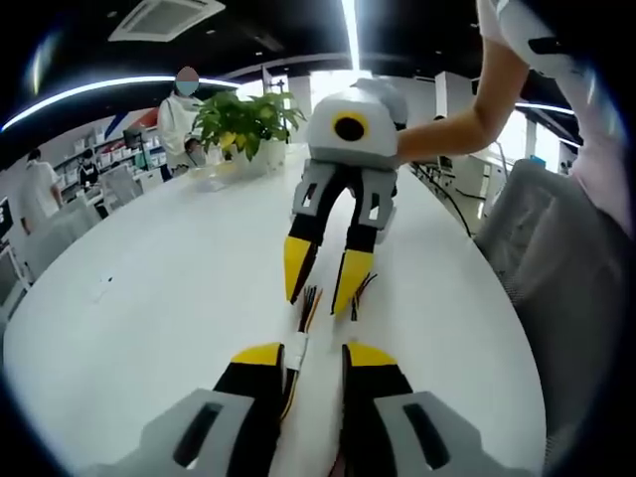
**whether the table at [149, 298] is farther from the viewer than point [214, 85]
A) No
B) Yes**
A)

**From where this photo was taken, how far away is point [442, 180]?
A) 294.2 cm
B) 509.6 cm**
A)

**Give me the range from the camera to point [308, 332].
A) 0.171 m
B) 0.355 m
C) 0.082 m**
A)

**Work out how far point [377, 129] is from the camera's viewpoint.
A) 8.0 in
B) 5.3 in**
B)

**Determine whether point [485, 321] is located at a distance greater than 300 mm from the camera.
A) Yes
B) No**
B)

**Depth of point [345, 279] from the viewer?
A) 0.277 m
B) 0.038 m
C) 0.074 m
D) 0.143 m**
D)

